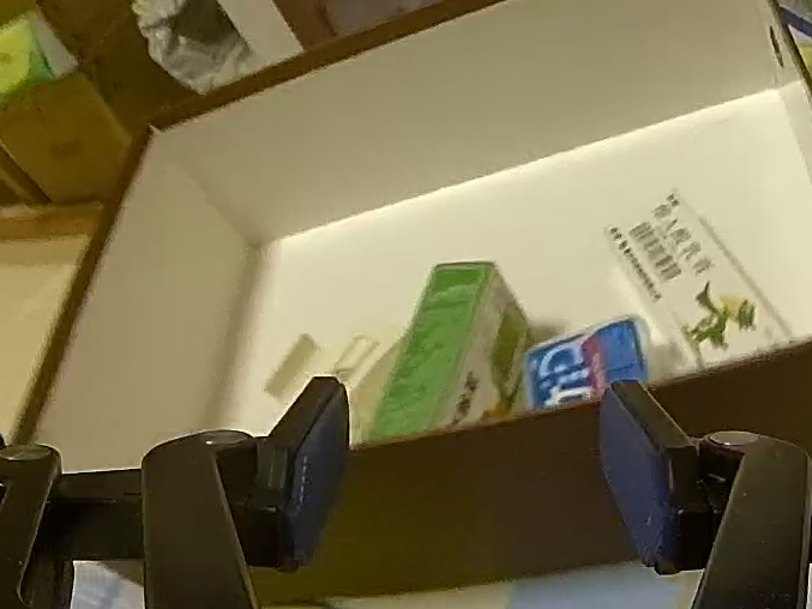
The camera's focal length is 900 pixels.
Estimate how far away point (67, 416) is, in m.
0.366
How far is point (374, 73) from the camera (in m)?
0.462
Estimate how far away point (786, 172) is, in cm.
41.9
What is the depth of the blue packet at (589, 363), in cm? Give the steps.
True size ~ 5.1 cm
Edges: (523, 386), (644, 346)
Size in the image = sqrt((644 - 523)**2 + (386 - 346)**2) = 127 px
Distance = focal length * true size / size in the image = 900 * 5.1 / 127 = 36.1 cm
